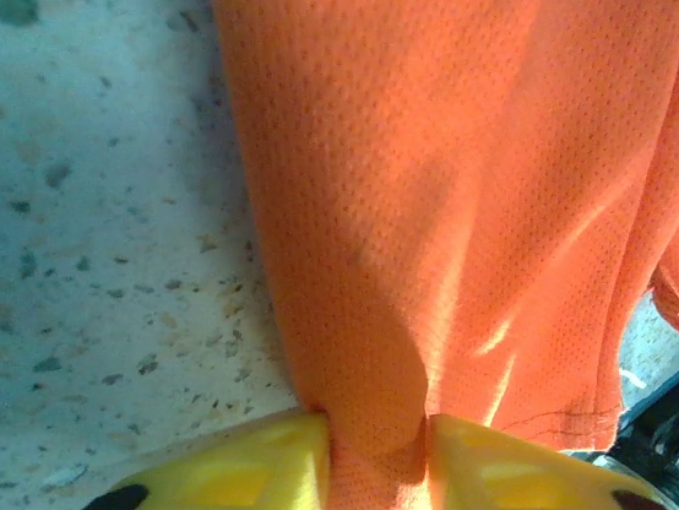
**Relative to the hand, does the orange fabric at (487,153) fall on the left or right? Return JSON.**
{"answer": "right"}

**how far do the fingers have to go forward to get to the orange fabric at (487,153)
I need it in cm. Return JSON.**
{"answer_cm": 1.4}

